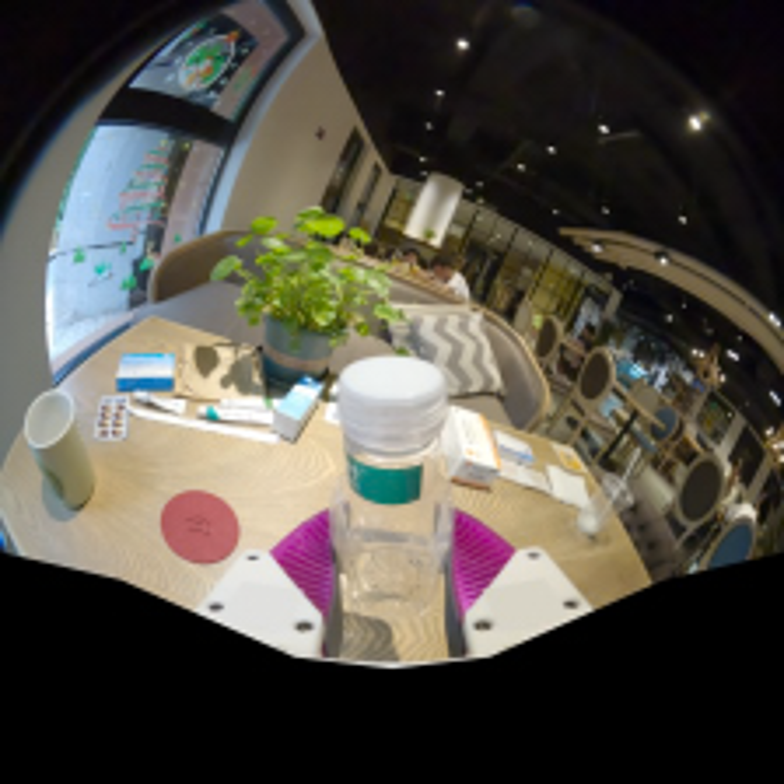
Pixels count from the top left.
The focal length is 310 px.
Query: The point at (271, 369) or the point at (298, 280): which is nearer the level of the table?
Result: point at (271, 369)
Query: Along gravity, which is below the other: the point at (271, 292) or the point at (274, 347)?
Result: point at (274, 347)
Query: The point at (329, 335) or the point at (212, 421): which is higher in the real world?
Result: point at (329, 335)
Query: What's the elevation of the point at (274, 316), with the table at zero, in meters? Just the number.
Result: 0.119
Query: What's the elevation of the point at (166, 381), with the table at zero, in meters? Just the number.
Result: 0.020
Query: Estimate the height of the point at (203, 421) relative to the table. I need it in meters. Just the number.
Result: 0.000
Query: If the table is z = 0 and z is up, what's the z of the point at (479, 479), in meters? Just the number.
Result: 0.018
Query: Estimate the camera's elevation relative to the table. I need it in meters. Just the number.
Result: 0.296
